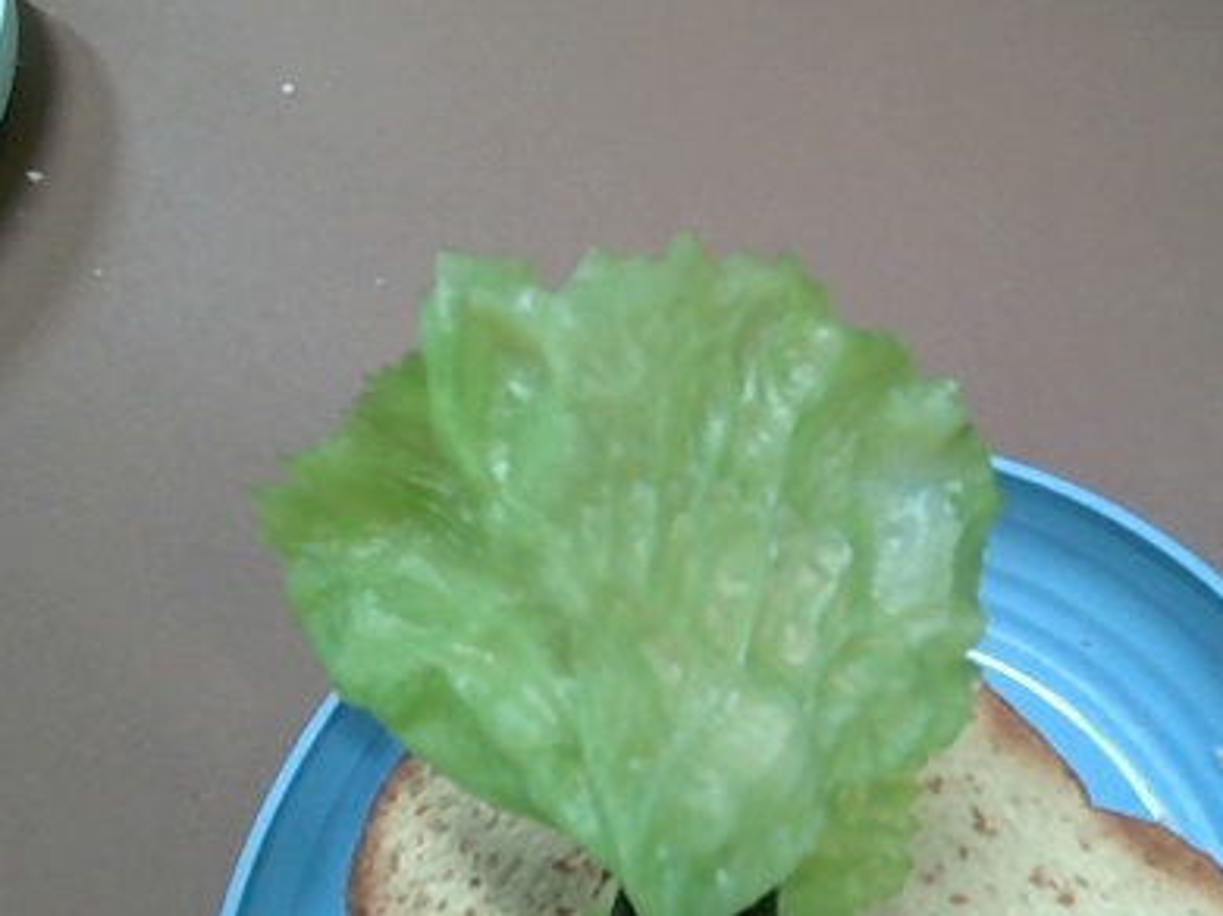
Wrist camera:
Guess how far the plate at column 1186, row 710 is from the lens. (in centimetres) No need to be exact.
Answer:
21 centimetres
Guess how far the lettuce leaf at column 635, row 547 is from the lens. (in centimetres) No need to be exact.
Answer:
14 centimetres
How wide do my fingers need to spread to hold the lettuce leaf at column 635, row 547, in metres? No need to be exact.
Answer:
0.08 metres
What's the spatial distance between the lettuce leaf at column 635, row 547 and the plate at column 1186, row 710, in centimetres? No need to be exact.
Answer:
12 centimetres
